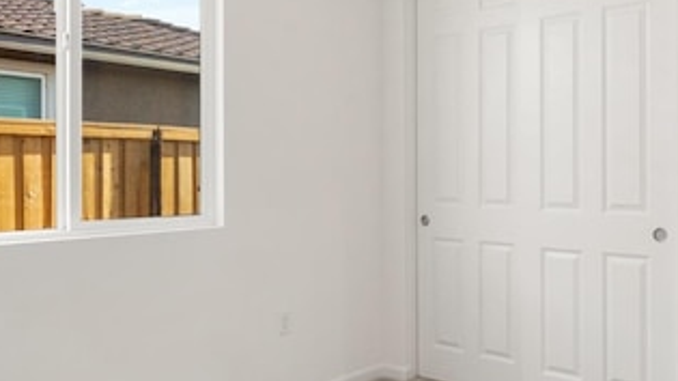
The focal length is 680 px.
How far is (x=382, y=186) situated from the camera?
3.89 meters

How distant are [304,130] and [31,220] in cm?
125

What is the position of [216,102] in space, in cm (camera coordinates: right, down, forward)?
(-52, -39, 318)

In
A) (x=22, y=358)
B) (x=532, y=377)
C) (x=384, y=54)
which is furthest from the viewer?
(x=384, y=54)

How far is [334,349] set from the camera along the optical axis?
3.62 m

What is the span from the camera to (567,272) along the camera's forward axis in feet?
10.1

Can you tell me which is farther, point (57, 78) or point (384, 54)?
point (384, 54)

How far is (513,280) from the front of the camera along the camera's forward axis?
334cm

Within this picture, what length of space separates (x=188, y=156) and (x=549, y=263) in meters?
1.73

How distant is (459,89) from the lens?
11.7 ft

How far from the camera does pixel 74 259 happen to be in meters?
2.73

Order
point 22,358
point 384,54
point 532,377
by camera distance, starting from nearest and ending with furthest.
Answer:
point 22,358 < point 532,377 < point 384,54

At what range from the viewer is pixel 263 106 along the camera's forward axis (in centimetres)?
330

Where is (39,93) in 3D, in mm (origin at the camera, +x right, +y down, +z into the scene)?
(-1069, -355, 2775)

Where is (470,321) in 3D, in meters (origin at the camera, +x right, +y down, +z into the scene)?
(0.70, 0.70, 3.56)

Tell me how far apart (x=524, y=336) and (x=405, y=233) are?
893 mm

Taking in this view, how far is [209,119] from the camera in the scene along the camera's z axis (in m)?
3.20

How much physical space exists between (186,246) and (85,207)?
1.35 ft

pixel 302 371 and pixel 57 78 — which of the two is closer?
pixel 57 78

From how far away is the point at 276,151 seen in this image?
3358 mm

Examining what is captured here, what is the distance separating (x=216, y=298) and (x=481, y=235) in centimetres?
132

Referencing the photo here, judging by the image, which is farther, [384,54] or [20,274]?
[384,54]

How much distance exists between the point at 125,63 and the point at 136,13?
0.21 m
